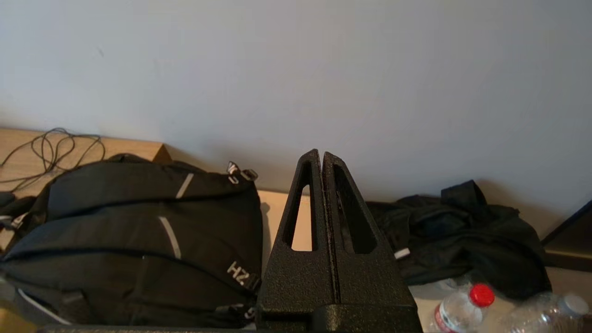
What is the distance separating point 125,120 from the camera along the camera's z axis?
0.736m

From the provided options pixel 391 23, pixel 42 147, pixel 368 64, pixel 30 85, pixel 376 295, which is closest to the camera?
pixel 376 295

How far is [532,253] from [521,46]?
389 millimetres

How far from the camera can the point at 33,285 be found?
0.452m

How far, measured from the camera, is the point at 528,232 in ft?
2.041

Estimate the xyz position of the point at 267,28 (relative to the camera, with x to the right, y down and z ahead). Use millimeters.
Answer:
(-49, -243, 506)

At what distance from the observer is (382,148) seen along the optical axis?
0.662m

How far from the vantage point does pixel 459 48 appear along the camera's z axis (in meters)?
0.476

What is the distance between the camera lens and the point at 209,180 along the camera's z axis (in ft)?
2.052

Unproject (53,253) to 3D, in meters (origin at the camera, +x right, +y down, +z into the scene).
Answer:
(-0.387, 0.128, 0.475)

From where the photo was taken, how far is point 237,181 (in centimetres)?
66.8

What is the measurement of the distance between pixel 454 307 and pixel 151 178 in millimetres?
593

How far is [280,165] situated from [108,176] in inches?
14.69

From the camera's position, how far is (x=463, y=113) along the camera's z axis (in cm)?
56.3

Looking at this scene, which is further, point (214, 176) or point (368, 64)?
point (214, 176)

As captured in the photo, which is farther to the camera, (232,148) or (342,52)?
(232,148)

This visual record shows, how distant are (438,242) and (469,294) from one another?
0.151 metres

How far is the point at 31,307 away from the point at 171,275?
21.4 centimetres

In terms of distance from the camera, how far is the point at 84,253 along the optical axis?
47.4cm

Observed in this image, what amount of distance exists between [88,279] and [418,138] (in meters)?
0.640

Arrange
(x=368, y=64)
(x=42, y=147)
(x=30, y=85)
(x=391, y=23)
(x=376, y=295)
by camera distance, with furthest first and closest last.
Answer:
(x=42, y=147) → (x=30, y=85) → (x=368, y=64) → (x=391, y=23) → (x=376, y=295)

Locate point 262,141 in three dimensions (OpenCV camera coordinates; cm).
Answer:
(-8.1, -7.3, 71.2)

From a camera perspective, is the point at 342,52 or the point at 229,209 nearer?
the point at 342,52
